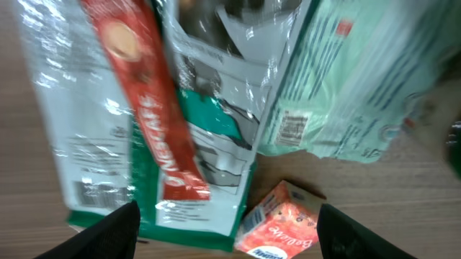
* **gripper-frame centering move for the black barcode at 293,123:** right 0.035 m, then up 0.021 m
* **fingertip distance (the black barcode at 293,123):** 0.061 m
